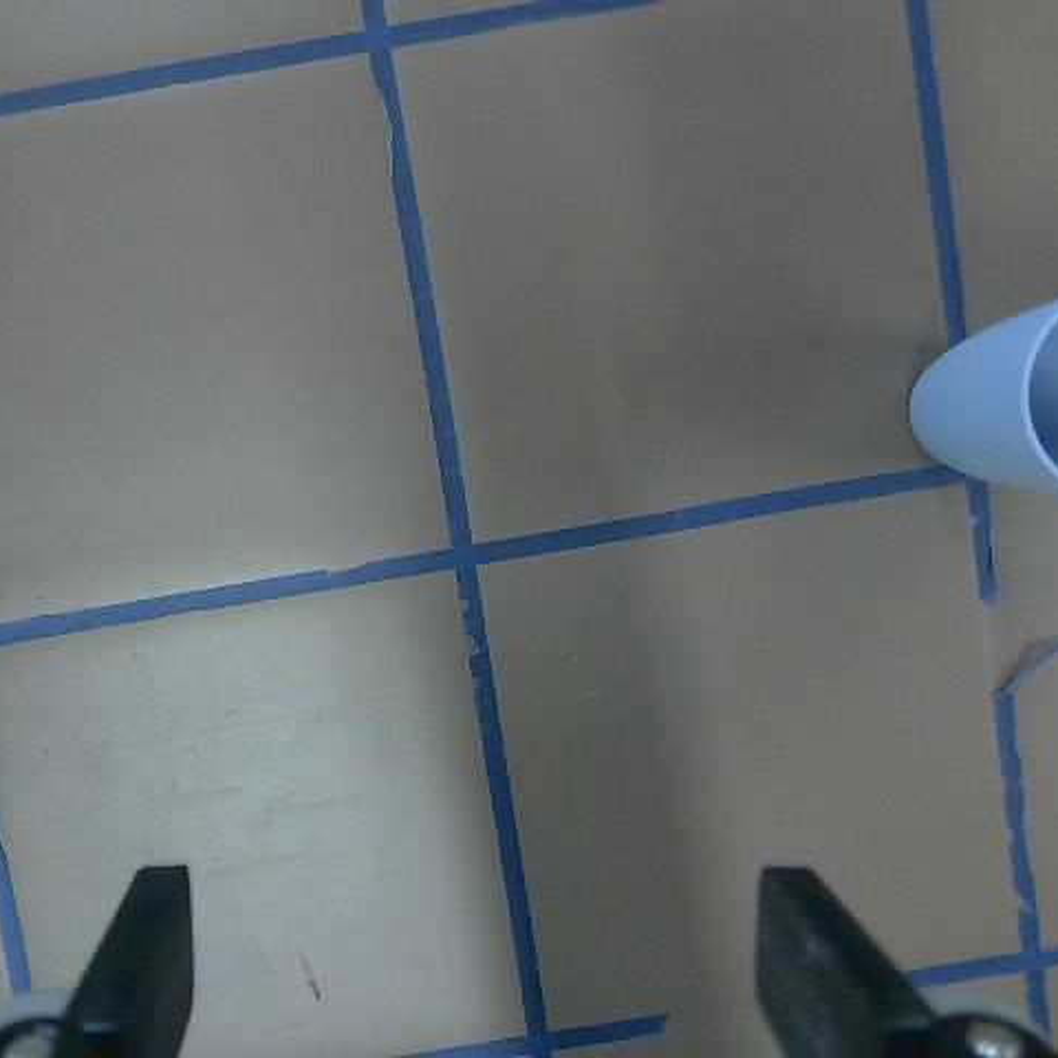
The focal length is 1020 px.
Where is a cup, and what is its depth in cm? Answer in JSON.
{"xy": [1003, 397], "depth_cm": 38.6}
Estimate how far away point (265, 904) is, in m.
0.492
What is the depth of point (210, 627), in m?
0.482
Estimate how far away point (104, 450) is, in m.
0.477
